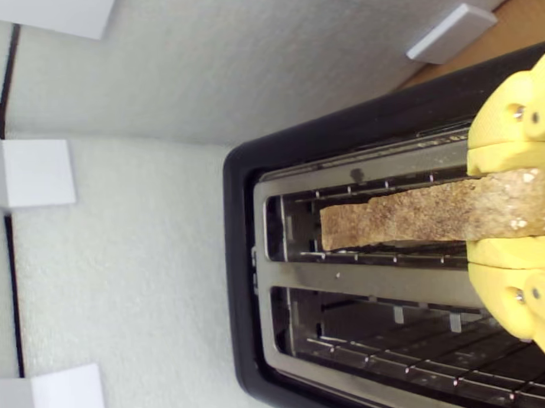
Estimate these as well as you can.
Prompt: How far is the toaster @ column 368, row 277 from where the picture was taken?
Response: Approximately 29.8 cm.

Prompt: dist the spot at column 164, row 324 to the toaster @ column 368, row 277?
Response: Approximately 22.0 cm.

Prompt: Along the viewing direction, how far away is the spot at column 371, row 140?
Response: Approximately 30.3 cm.

